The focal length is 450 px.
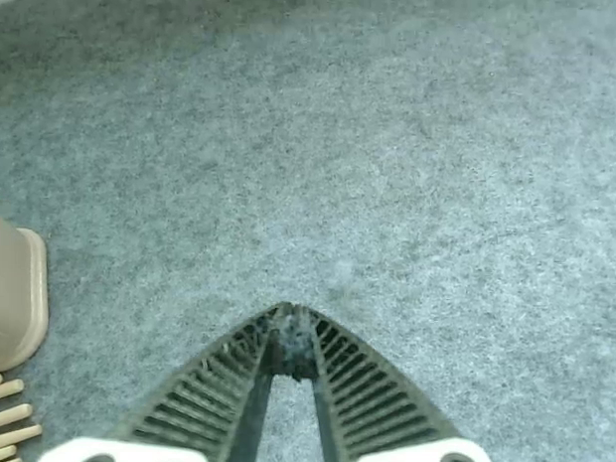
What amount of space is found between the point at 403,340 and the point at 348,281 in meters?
0.036

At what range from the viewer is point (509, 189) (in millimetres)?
225

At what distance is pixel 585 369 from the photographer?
180 millimetres

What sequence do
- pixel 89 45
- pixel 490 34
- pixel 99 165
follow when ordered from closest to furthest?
pixel 99 165
pixel 490 34
pixel 89 45

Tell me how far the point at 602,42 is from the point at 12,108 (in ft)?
1.196

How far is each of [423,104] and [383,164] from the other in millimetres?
49

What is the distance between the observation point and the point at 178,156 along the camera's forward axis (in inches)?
9.90

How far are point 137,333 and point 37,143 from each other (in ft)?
0.456

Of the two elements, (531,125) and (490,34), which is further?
(490,34)

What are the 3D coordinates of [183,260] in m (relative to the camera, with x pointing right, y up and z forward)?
(-0.060, -0.014, 0.220)

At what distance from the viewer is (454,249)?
0.694 ft

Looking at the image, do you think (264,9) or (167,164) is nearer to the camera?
(167,164)

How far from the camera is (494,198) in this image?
0.732ft

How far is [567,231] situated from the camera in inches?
8.30

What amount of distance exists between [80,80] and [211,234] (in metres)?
0.148

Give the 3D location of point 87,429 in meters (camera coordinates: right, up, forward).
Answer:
(-0.090, -0.081, 0.186)

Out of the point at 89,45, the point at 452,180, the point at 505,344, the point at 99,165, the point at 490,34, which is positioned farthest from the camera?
the point at 89,45

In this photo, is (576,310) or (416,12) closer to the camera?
(576,310)

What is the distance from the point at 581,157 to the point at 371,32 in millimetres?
149

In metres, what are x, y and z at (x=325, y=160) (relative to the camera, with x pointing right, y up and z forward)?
(0.009, 0.038, 0.243)

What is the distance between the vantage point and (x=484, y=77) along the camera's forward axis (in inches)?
10.36

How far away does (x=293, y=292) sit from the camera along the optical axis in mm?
207

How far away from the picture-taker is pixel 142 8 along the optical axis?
0.318 m
